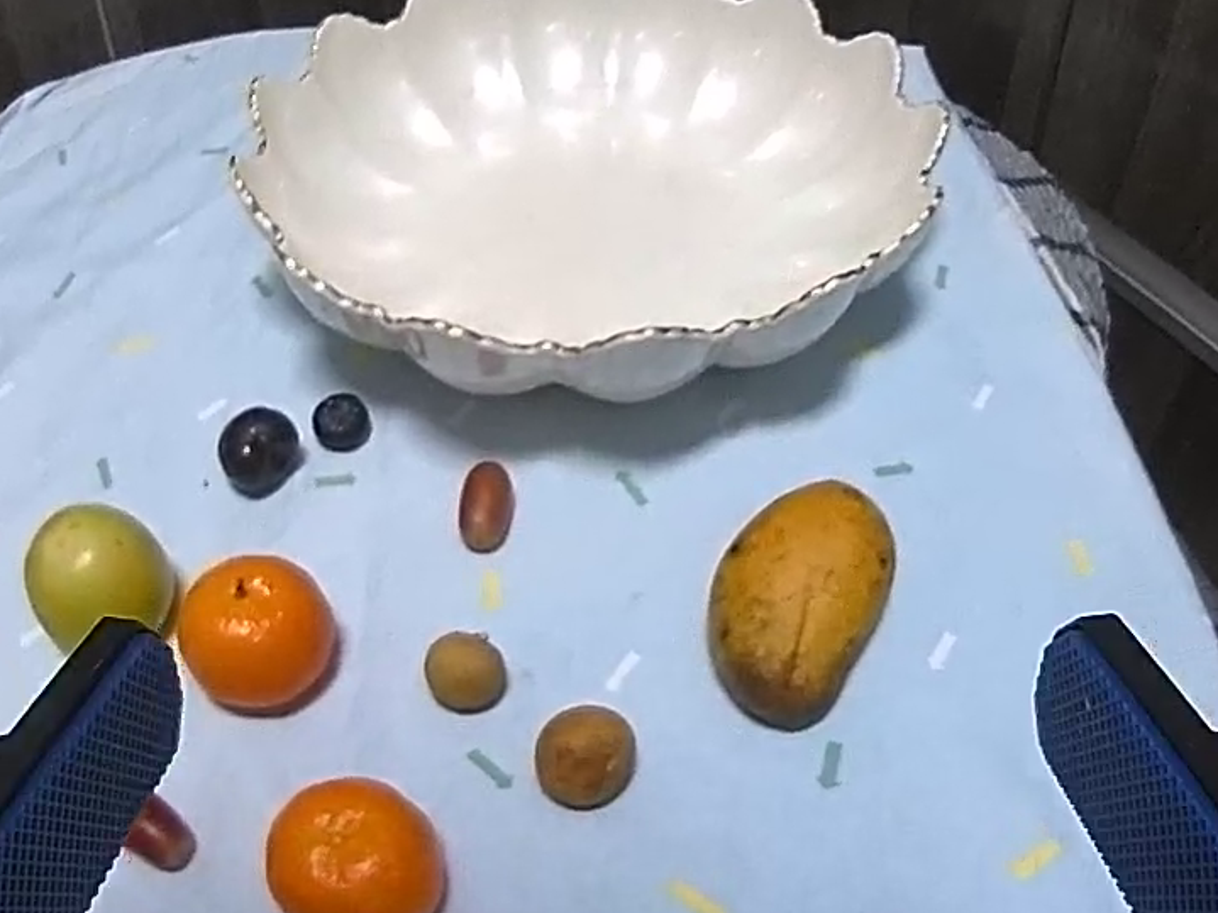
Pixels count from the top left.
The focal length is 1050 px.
which way does the mango need to move to get to the empty white scalloped bowl @ (593, 188)? left or right?
left
For grasp planning: is the width of the mango less than 2.4 centimetres? Yes or no?
No.
What horizontal direction, left or right, takes the green apple to the mango in this picture?
right
